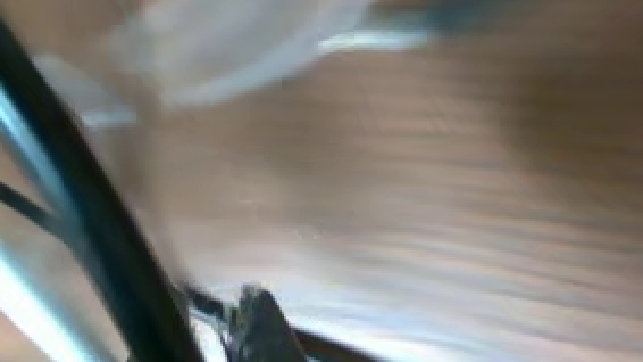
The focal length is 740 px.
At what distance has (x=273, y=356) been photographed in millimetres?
80

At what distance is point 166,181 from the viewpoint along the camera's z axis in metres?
0.21

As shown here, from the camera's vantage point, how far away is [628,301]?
0.581 ft

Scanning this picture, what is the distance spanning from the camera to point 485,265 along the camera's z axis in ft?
0.61

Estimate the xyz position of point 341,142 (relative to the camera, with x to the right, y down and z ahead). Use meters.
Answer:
(0.005, -0.010, 0.195)

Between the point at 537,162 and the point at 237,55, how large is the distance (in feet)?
0.27

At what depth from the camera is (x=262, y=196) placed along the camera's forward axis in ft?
0.66

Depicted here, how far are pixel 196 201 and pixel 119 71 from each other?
4.6 centimetres

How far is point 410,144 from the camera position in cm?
19.0

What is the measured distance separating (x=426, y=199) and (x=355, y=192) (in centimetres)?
1.7

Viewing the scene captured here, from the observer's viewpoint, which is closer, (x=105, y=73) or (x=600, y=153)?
(x=600, y=153)

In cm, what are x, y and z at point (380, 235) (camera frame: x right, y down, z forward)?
(1.4, 1.3, 19.1)

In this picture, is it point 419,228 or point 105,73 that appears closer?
point 419,228

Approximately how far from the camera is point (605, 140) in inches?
7.05

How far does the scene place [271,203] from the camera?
19.9 cm

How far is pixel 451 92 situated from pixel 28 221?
12.8 centimetres

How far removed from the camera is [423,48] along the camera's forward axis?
0.624ft

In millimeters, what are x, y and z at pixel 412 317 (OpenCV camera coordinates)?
(21, 33, 189)

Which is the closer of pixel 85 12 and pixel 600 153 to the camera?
pixel 600 153

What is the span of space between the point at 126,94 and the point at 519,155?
10.9 cm

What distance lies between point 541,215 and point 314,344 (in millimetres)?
64
